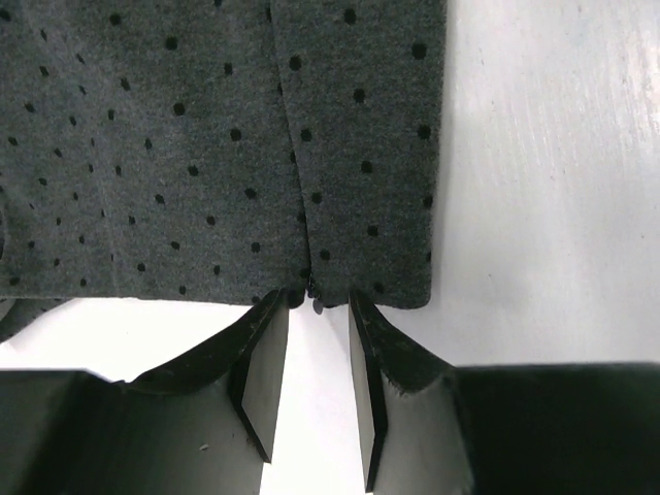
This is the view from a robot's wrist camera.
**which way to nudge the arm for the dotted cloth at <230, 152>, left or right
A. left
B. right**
A. left

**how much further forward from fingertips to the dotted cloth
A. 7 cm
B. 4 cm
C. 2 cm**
B. 4 cm

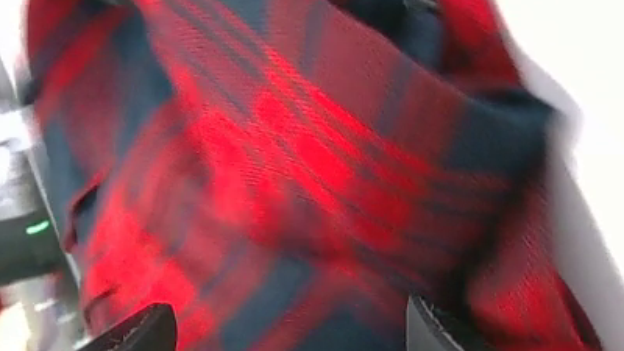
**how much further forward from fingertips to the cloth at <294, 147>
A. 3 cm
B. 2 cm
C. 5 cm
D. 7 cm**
A. 3 cm

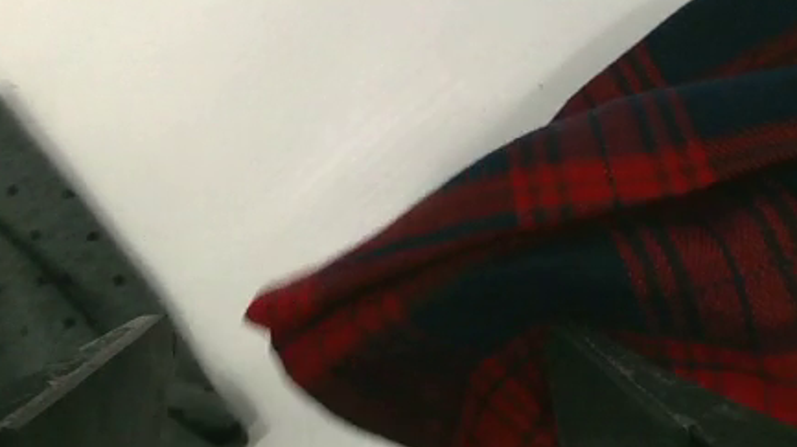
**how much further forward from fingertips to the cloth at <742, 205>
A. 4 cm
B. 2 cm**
A. 4 cm

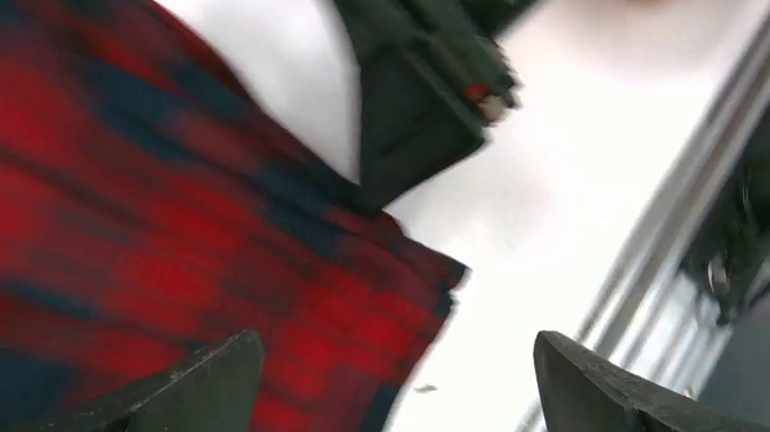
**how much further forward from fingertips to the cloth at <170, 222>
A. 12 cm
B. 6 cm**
A. 12 cm

